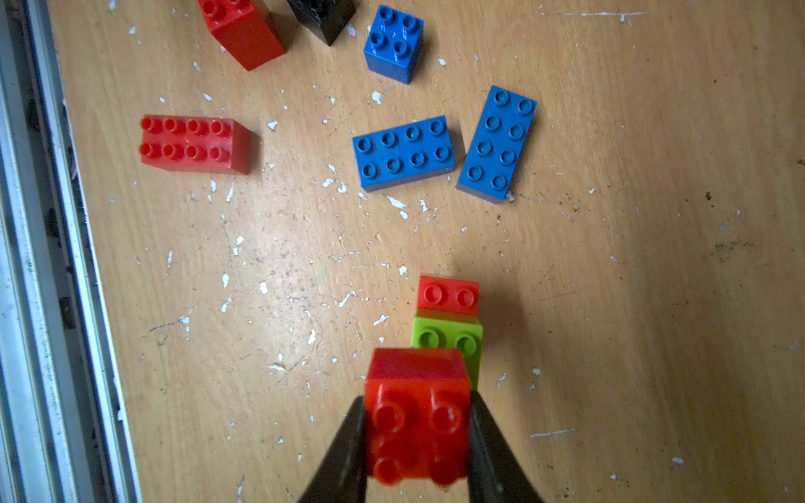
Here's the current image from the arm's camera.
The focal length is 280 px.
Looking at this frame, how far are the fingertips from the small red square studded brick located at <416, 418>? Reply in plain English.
The distance from the fingertips to the small red square studded brick located at <416, 418> is 16 millimeters.
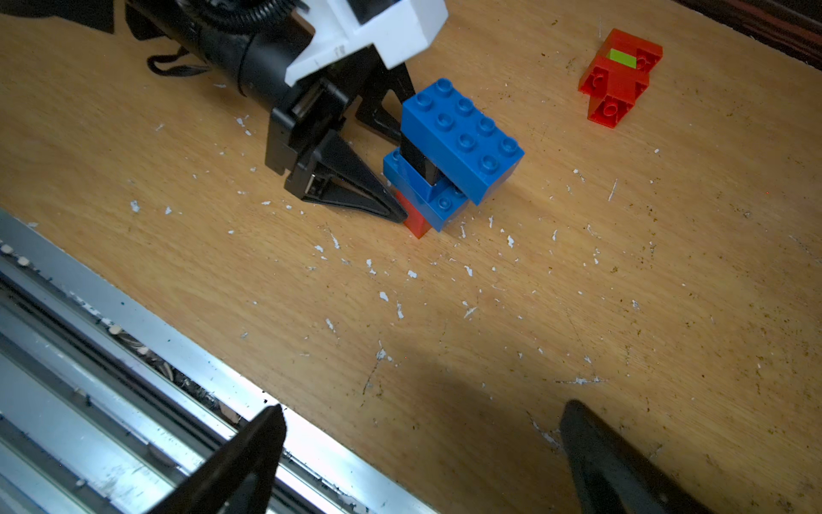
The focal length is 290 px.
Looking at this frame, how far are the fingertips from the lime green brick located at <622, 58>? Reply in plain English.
The distance from the fingertips to the lime green brick located at <622, 58> is 418 millimeters.
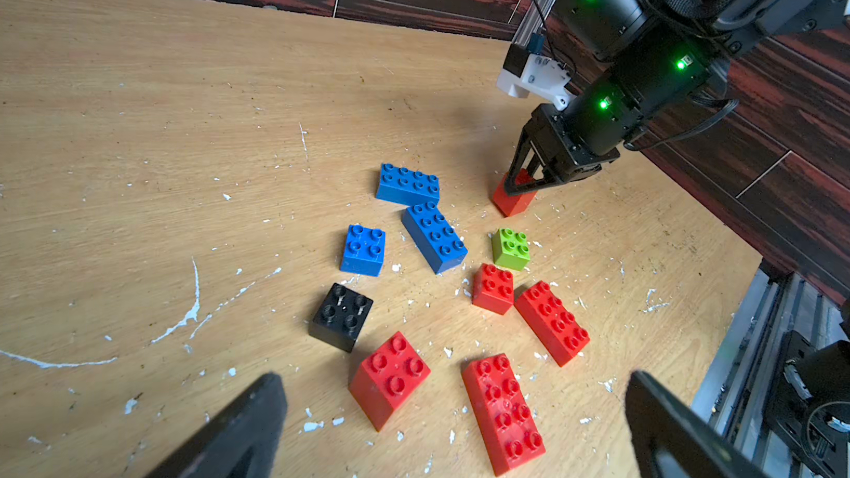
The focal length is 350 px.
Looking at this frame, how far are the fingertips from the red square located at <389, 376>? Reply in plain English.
The distance from the fingertips to the red square located at <389, 376> is 125 millimeters.
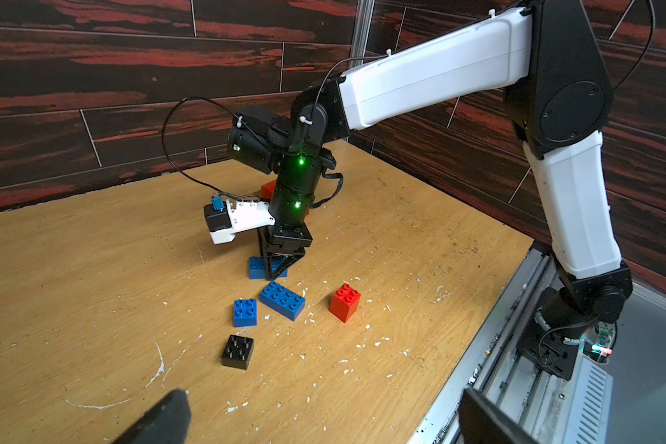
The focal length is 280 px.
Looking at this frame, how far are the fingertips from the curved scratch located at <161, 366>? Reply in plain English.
The distance from the fingertips to the curved scratch located at <161, 366> is 325 millimeters.
